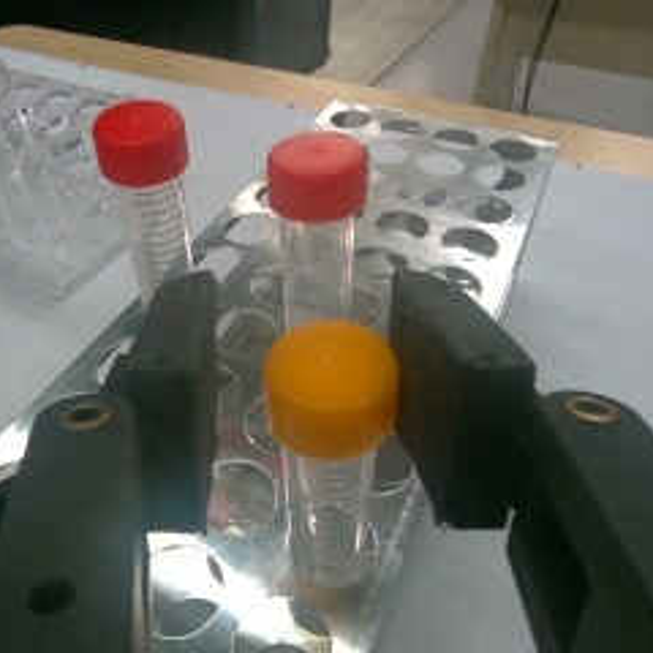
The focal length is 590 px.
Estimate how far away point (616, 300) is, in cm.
28.6
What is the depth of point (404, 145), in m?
0.248
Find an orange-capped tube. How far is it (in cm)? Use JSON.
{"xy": [330, 363], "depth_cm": 8.1}
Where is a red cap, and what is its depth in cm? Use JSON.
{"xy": [140, 129], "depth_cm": 13.1}
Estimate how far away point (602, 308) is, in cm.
28.2
